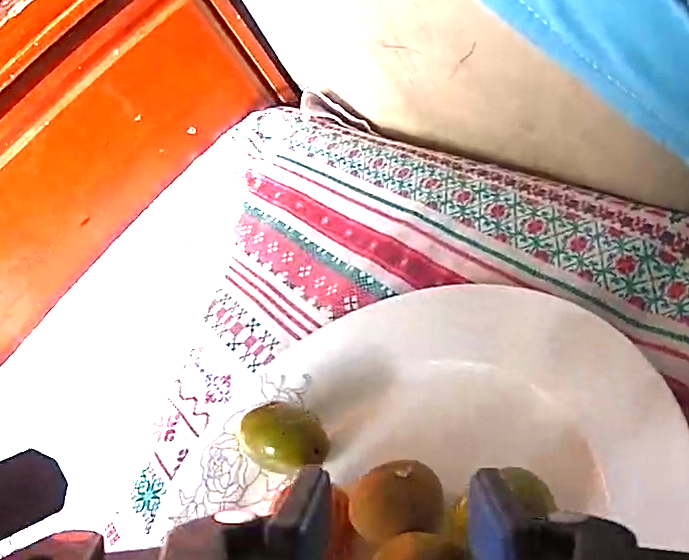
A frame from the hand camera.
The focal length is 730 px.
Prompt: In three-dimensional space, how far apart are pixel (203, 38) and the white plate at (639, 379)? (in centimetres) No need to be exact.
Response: 33 centimetres

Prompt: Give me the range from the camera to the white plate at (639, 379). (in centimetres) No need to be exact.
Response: 21 centimetres

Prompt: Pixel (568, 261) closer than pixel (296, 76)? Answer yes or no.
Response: Yes

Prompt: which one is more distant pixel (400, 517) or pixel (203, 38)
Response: Pixel (203, 38)

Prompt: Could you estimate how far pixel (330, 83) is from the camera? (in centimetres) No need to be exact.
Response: 43 centimetres

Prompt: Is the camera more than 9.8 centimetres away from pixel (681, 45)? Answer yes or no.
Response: Yes

